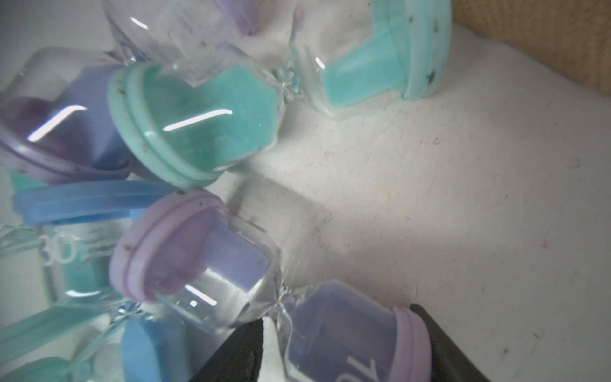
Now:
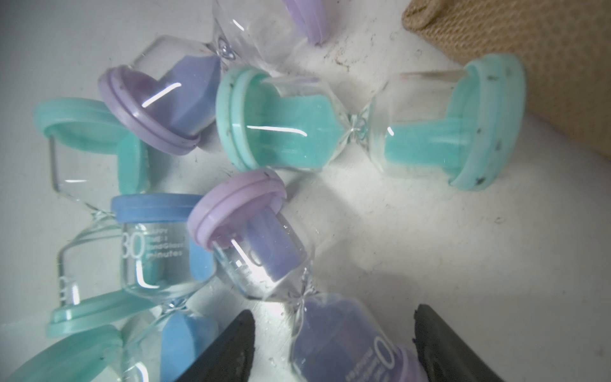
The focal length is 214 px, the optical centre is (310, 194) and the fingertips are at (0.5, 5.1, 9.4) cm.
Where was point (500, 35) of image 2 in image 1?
out of view
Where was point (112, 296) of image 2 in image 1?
[39, 316]
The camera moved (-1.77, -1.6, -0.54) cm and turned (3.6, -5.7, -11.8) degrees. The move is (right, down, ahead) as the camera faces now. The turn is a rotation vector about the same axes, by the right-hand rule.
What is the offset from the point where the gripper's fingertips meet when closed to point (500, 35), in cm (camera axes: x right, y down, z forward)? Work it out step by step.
In image 1: out of view, so can't triangulate
Depth by eye ≈ 8.1 cm
Right of the camera ≈ 7.2 cm
Down from the camera ≈ -5.6 cm
From the fingertips = (right, down, depth) - fingertips = (7.2, -5.6, 8.1) - (0.5, 5.1, 9.4) = (6.7, -10.7, -1.3) cm
Would closing now pinch that exact spot? no
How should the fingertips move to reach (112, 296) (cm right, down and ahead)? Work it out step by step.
In image 1: (39, 316)
Lens distortion: small
Corrected for the turn = (39, 316) rotated by (-3.6, 5.7, 11.8) degrees = (64, 267)
Parallax in x = 64 - 112 = -48 px
Pixels from centre = 64 - 310 = -246 px
Depth = (focal length · move right - pixels from centre · move ahead) / parallax = (214 · (-1.77) - (-246) · (-0.54)) / (-48) = (-378.78 - 132.84) / (-48) = -511.62 / (-48) = 10.7 cm
Right of the camera ≈ -10.0 cm
Down from the camera ≈ 4.7 cm
From the fingertips = (right, down, depth) - fingertips = (-10.0, 4.7, 10.7) - (0.5, 5.1, 9.4) = (-10.5, -0.4, 1.3) cm
Would closing now pinch that exact spot? no
